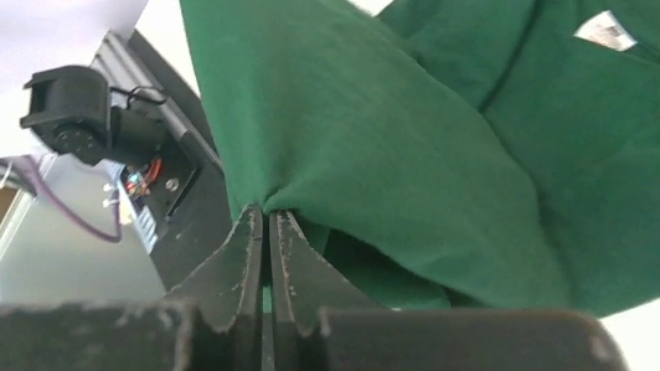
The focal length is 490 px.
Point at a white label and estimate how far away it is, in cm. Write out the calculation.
Location: (602, 30)
Edges: (589, 20), (615, 50)
Size in the image = √((615 − 589)² + (50 − 20)²) = 40 px
Actual size ≈ 2.3 cm
Depth = focal length × actual size / size in the image = 490 × 2.3 / 40 = 28.2 cm
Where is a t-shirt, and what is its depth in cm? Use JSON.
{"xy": [536, 17], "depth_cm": 29.5}
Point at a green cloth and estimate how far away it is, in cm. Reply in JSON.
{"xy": [335, 130], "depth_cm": 16.3}
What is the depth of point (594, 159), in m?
0.262
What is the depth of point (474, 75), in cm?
31.1
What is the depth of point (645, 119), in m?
0.251
